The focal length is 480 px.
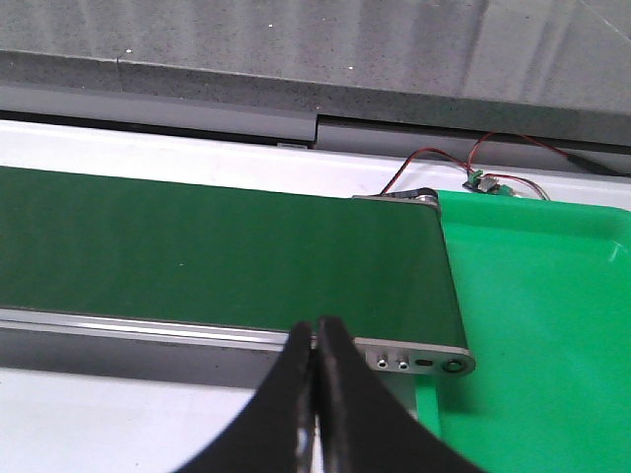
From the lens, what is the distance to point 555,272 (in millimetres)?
458

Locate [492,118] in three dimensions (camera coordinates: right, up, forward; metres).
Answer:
(0.192, 0.119, 0.539)

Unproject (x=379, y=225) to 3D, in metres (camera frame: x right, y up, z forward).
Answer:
(0.049, 0.001, 0.395)

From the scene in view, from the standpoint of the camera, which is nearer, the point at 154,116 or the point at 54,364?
the point at 54,364

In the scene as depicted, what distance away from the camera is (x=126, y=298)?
12.76 inches

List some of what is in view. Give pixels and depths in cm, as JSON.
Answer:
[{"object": "green belt", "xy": [218, 256], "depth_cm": 35.9}, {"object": "bright green tray", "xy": [532, 315], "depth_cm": 41.6}]

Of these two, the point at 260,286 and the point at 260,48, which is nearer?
the point at 260,286

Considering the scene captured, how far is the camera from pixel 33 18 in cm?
61.0

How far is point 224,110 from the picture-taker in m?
0.571

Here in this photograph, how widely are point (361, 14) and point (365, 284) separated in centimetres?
51.1

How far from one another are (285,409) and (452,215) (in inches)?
17.41

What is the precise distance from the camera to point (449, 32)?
68.1 cm

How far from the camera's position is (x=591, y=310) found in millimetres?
422

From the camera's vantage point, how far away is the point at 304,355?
0.094 m

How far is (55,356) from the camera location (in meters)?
0.352

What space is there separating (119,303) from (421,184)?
352 millimetres

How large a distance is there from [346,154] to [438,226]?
22.1 cm
